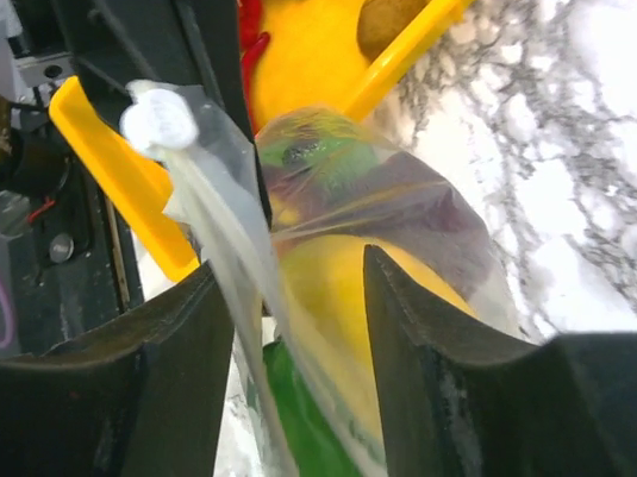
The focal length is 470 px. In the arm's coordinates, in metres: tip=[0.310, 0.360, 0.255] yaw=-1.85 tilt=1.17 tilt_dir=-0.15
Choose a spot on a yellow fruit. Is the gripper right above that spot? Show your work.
Yellow fruit: pixel (322, 271)
Spot straight below the gripper: (328, 267)
Gap right in the picture ≈ -0.003 m
Gap up in the picture ≈ -0.002 m
Picture right, in the arm's axes = (cos(yaw), sin(yaw)) = (cos(-1.85), sin(-1.85)) = (-0.276, -0.961)
Picture up, in the arm's axes = (-sin(yaw), cos(yaw)) = (0.961, -0.276)
Move = gap right * picture right + gap up * picture up = -0.003 * (-0.276, -0.961) + (-0.002) * (0.961, -0.276) = (-0.001, 0.003) m
Target = tip + move = (0.310, 0.360) + (-0.001, 0.003) = (0.309, 0.363) m
Length of the move = sqrt((-0.001)^2 + 0.003^2) = 0.003 m
Lined up (within 0.02 m)? 0.003 < 0.02, so yes
